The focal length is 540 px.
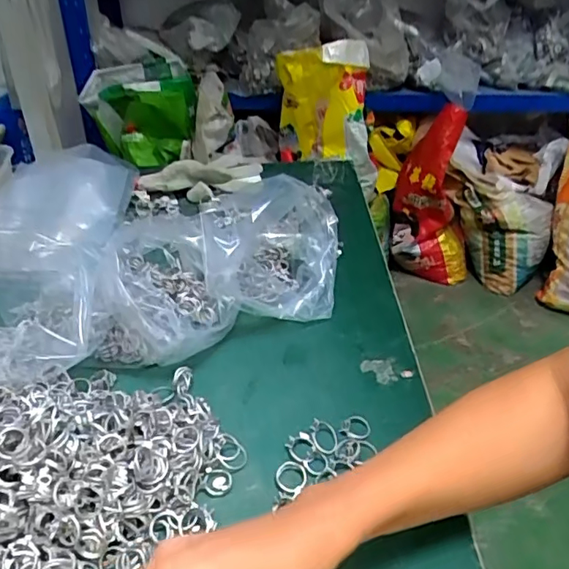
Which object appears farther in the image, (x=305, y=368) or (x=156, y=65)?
(x=156, y=65)

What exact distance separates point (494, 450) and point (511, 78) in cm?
177.8

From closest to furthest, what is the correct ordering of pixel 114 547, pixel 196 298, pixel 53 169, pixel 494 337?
pixel 114 547
pixel 196 298
pixel 53 169
pixel 494 337

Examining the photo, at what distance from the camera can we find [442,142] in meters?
1.615

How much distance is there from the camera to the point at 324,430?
43.1cm

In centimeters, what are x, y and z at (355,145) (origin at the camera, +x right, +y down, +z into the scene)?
(21.5, -42.0, 162.0)

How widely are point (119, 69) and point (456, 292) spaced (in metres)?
1.324

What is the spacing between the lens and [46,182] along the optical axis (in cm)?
66.8

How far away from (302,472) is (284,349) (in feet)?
0.451

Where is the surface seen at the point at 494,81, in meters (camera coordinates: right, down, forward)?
(0.697, -0.673, 1.783)

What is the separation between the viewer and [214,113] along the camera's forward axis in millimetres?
1610

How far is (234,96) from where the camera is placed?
1.828 meters

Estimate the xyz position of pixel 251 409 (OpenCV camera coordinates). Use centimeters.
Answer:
(-2.7, 10.5, 45.3)

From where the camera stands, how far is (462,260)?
6.120 feet

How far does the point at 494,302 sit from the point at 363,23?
0.996 m

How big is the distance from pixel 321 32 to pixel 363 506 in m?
1.624

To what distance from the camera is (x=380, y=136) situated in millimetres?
1849

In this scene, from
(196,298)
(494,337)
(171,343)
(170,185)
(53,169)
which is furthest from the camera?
(494,337)

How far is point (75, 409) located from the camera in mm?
399

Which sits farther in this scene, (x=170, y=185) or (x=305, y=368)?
(x=170, y=185)

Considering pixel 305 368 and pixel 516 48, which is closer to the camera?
pixel 305 368

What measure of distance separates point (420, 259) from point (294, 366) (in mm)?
1459

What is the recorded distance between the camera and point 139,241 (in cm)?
53.2
